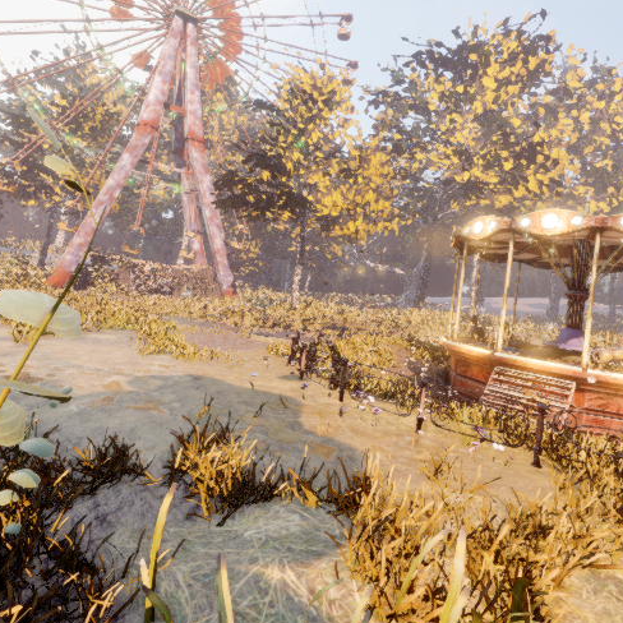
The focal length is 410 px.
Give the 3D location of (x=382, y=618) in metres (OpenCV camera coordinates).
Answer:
(0.54, 2.35, 3.33)

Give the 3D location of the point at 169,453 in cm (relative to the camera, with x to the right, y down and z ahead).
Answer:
(-194, 191, 569)

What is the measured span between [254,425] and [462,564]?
4.79 meters

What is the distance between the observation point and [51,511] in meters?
4.18

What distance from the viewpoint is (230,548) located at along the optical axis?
396cm

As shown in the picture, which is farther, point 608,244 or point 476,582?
point 608,244

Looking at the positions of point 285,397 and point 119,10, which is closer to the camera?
point 285,397

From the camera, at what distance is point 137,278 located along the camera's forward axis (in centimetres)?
3770

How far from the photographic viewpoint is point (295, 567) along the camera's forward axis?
376 cm

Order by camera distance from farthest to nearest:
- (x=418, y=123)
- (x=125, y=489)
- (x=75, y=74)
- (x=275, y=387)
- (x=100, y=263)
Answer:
(x=75, y=74), (x=418, y=123), (x=100, y=263), (x=275, y=387), (x=125, y=489)

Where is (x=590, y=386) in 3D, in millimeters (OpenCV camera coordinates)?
(6492, 1707, 9706)

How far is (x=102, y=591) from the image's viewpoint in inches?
134

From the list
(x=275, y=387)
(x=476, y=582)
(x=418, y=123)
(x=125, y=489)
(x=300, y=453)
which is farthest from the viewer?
(x=418, y=123)

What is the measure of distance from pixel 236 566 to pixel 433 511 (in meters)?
2.13

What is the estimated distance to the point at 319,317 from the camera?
3265cm

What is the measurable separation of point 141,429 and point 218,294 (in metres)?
36.3

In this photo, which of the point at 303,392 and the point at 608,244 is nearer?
the point at 303,392

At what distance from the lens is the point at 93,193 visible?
48.4 m

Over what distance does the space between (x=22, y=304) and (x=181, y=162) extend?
4534 cm

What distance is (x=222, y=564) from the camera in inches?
105

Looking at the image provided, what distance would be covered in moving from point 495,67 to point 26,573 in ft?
147

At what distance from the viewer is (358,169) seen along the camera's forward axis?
28523mm

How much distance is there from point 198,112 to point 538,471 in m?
40.2
